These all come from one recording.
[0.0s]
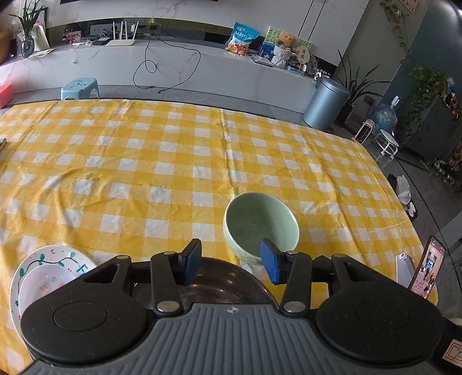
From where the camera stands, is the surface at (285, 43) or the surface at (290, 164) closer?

the surface at (290, 164)

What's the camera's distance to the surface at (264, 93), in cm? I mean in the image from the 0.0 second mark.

142.5 centimeters

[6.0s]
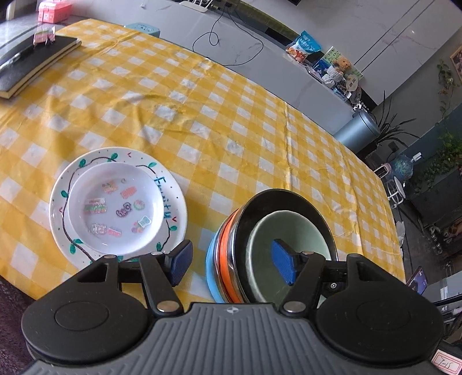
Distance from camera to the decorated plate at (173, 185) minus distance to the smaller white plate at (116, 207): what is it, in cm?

4.1 centimeters

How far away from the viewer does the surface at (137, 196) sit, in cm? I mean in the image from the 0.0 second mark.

27.7 centimeters

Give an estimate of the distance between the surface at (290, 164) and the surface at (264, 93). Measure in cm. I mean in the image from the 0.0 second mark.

120.7 centimeters

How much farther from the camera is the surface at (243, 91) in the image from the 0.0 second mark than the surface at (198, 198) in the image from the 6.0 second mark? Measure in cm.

113.8 centimeters

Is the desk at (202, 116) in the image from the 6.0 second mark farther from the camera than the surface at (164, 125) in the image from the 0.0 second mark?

no

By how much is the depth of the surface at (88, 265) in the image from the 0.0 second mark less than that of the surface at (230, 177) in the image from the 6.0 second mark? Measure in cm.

11.4 centimeters

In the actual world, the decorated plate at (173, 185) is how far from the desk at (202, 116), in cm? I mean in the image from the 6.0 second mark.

16.0 centimeters

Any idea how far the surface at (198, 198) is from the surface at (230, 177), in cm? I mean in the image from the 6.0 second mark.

6.2 centimeters

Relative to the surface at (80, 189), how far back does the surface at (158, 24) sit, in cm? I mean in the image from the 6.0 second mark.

88.8 centimeters

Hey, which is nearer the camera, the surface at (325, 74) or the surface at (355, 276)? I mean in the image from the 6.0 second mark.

the surface at (355, 276)

